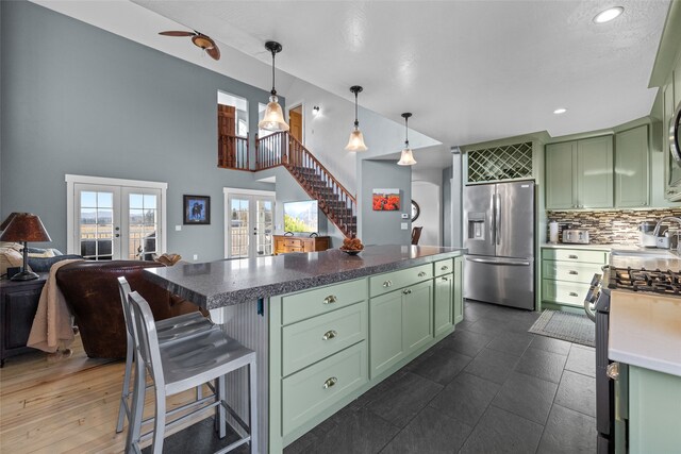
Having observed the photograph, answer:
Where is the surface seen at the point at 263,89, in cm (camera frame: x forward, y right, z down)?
(846, -218, -388)

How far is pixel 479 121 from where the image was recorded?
3566mm

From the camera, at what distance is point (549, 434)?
1.68 metres

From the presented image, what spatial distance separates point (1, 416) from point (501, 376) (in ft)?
11.2

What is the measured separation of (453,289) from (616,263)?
1292 millimetres

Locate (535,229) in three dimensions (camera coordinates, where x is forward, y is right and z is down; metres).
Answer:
(3.98, 2.59, 0.03)

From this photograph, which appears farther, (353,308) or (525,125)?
(525,125)

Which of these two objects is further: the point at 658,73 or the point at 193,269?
the point at 658,73

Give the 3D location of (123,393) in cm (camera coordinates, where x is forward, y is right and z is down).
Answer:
(165, -119, 92)

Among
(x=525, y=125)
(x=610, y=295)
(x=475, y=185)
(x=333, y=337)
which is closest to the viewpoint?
(x=610, y=295)

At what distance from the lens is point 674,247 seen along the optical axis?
310 cm

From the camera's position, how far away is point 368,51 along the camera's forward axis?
7.09ft

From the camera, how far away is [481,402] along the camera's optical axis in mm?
1975

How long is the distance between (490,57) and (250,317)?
2.42m

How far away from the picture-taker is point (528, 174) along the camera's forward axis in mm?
4098

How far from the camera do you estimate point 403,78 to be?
8.37 feet

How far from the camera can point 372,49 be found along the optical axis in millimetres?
2133

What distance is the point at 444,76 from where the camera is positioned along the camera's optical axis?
2504 mm

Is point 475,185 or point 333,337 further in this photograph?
point 475,185

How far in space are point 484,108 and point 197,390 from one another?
3.59 meters

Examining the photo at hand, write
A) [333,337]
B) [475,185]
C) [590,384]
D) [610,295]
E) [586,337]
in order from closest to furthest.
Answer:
[610,295]
[333,337]
[590,384]
[586,337]
[475,185]

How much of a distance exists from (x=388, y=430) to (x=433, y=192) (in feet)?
23.4

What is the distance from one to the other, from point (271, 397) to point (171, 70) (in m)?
7.62
